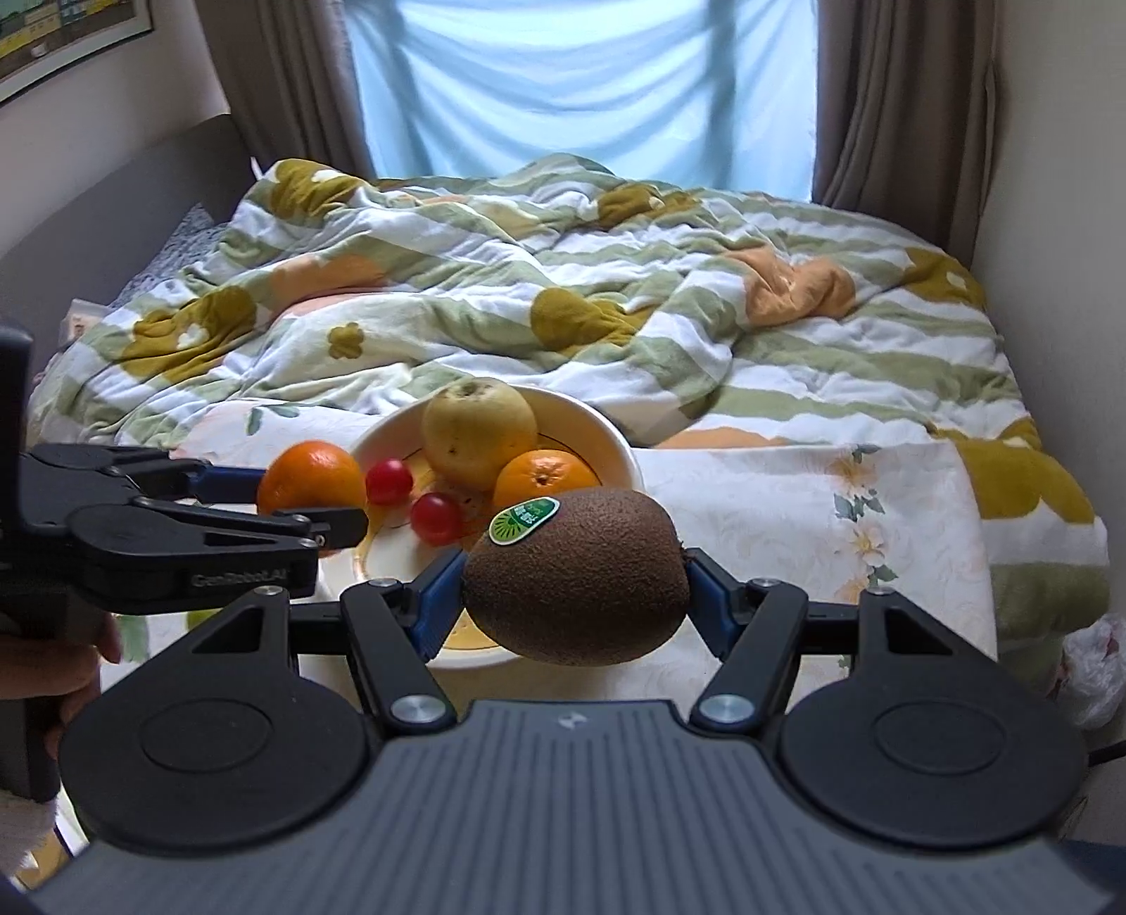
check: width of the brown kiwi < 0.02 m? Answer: No.
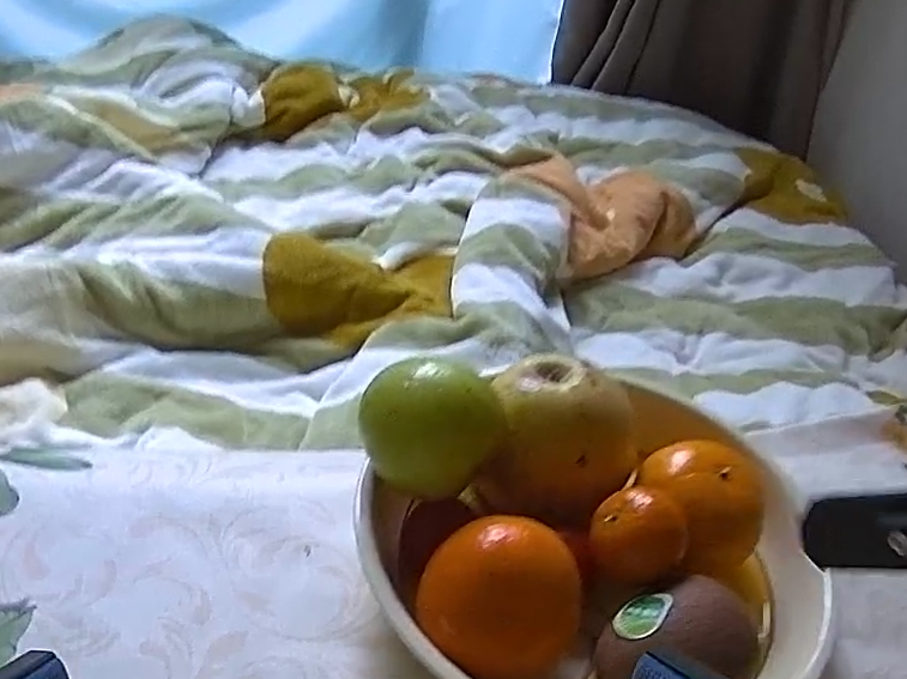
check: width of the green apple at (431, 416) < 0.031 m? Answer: No.
